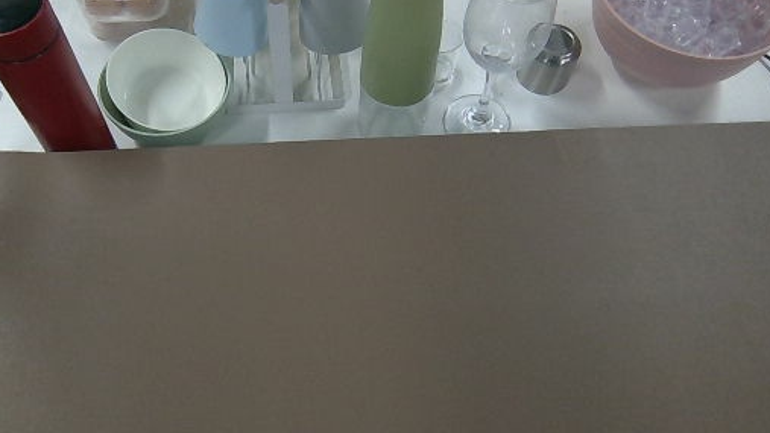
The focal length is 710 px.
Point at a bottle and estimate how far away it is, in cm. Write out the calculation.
Pixel: (9, 18)
Edge pixels: (5, 86), (74, 53)
Size in the image = √((74 - 5)² + (86 - 53)²) = 76 px
Real size ≈ 6.0 cm
Distance from the camera = focal length · real size / size in the image = 710 · 6.0 / 76 = 56.1 cm
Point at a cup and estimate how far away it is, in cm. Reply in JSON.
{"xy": [230, 14], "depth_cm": 65.5}
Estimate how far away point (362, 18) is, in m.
0.67
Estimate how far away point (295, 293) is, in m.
0.56
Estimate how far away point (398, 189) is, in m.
0.60
